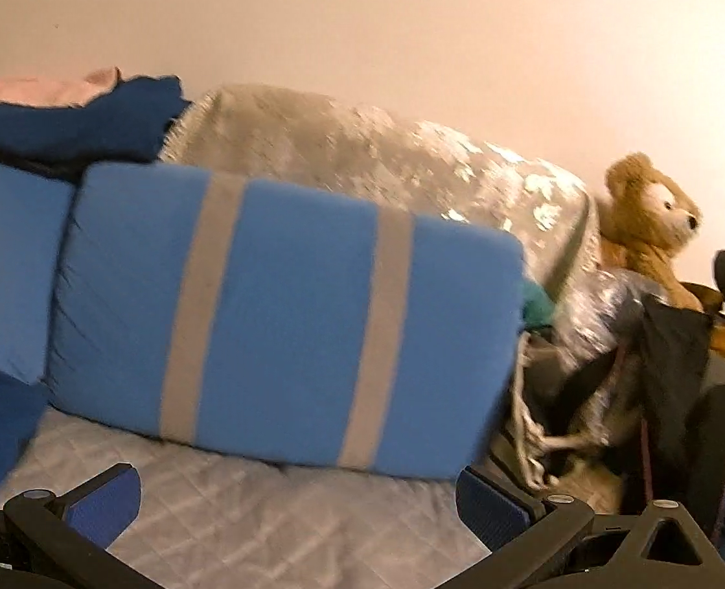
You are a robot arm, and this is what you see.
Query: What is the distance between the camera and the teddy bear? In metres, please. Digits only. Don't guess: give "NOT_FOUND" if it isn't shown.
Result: 0.756
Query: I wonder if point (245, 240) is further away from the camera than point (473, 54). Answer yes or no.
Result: No
